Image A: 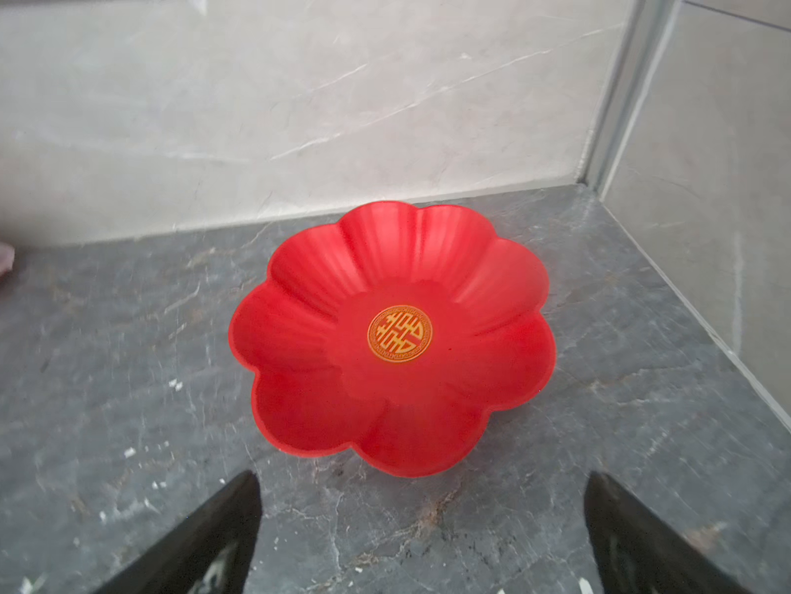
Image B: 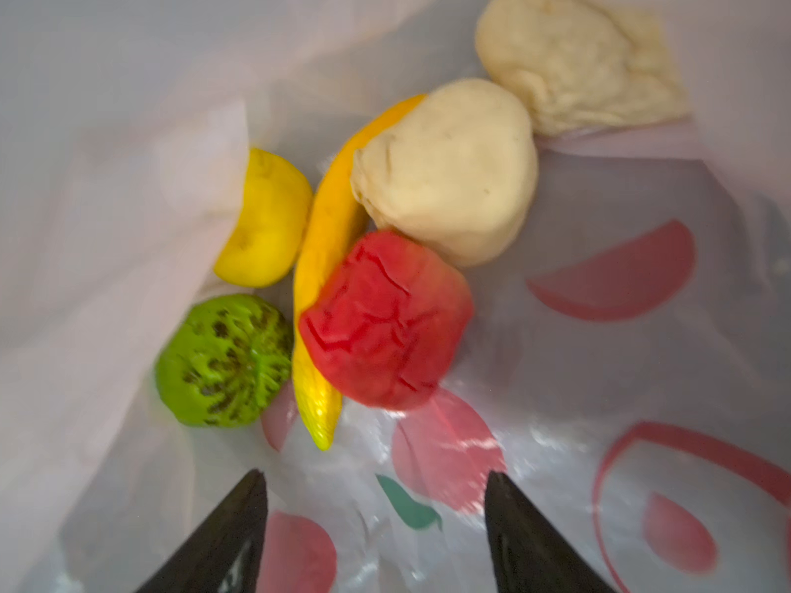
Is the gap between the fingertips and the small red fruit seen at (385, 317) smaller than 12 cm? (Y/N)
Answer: Y
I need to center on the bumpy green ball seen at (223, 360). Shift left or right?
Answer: left
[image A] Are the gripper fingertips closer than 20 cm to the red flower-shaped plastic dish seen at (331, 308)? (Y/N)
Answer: N
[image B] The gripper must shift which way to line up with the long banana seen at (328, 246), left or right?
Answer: left
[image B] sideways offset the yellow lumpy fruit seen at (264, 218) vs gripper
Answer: 5.5 cm left
